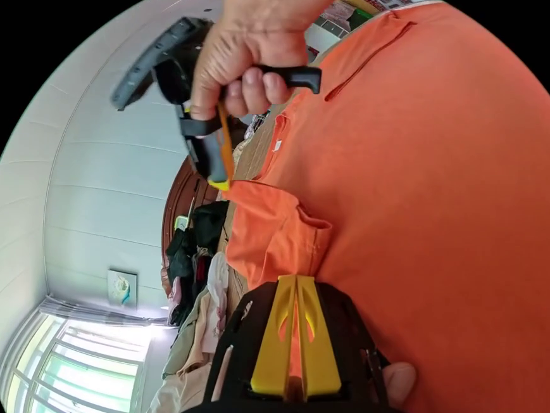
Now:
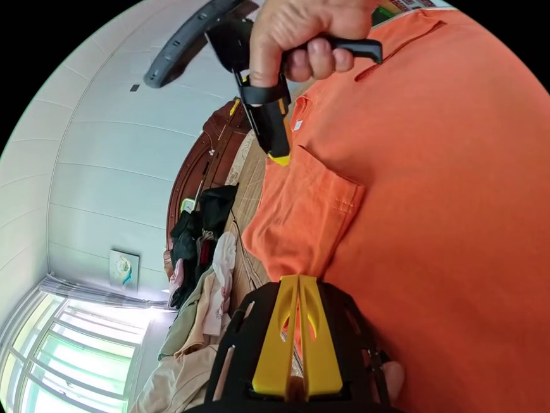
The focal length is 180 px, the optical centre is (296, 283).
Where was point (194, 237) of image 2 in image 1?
[189, 254]
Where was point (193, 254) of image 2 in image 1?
[189, 272]
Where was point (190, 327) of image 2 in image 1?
[190, 346]
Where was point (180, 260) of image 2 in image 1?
[177, 278]
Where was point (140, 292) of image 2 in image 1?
[139, 311]
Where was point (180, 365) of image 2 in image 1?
[182, 382]
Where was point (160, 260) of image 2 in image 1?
[157, 277]
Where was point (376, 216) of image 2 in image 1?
[335, 253]
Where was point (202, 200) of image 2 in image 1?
[194, 217]
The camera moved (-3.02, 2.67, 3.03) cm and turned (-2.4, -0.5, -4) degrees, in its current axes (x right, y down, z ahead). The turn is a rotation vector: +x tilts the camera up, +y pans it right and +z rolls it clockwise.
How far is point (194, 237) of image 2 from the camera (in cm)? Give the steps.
Match in image 1: (189, 254)
Lens distortion: too large to triangulate
Estimated depth ~ 161.2 cm
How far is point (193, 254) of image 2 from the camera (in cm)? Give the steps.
Match in image 1: (189, 272)
Lens distortion: too large to triangulate
Estimated depth ~ 150.7 cm
